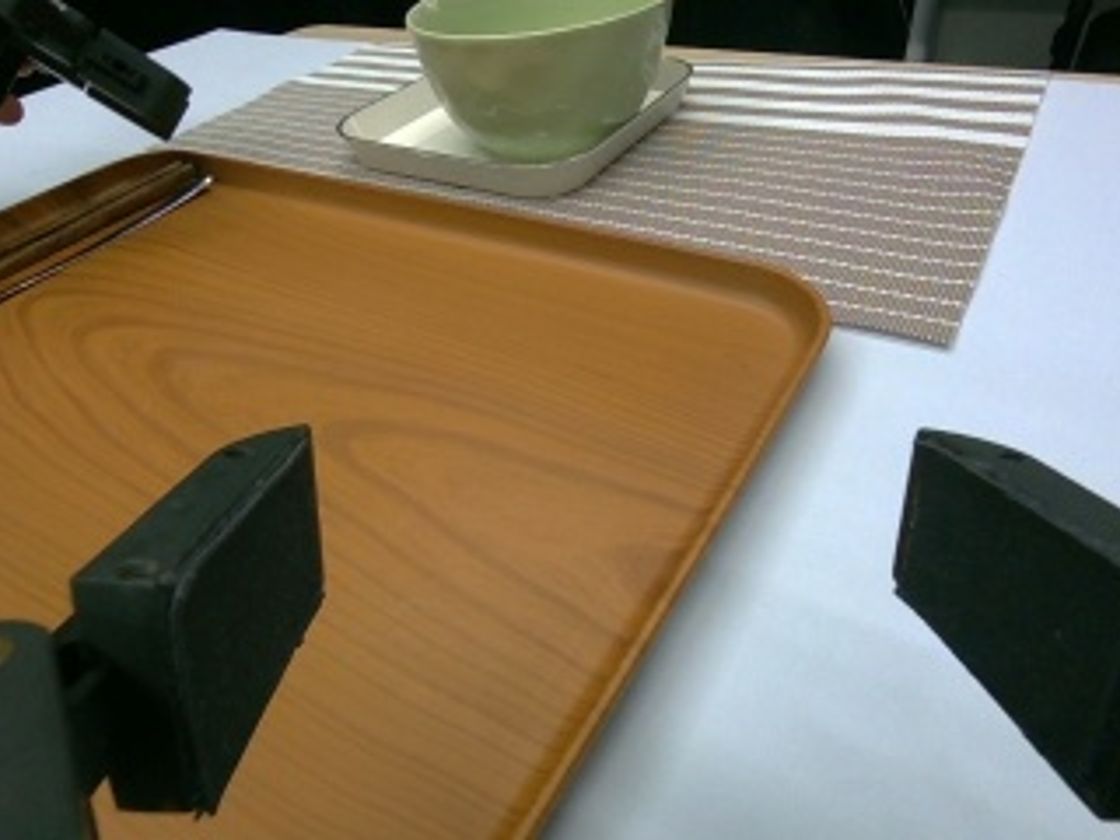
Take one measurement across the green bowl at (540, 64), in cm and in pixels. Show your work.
True span ≈ 9.9 cm
Edges: (428, 80), (652, 80)
Apparent span = 652 - 428 = 224 px
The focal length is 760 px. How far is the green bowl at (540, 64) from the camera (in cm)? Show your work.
Distance from the camera = focal length · true span / apparent span = 760 · 9.9 / 224 = 33.6 cm
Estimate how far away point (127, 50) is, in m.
0.333
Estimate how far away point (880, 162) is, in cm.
32.7
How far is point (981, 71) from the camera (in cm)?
39.0
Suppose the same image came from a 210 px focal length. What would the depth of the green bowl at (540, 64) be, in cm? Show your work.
Distance from the camera = focal length · true span / apparent span = 210 · 9.9 / 224 = 9.3 cm
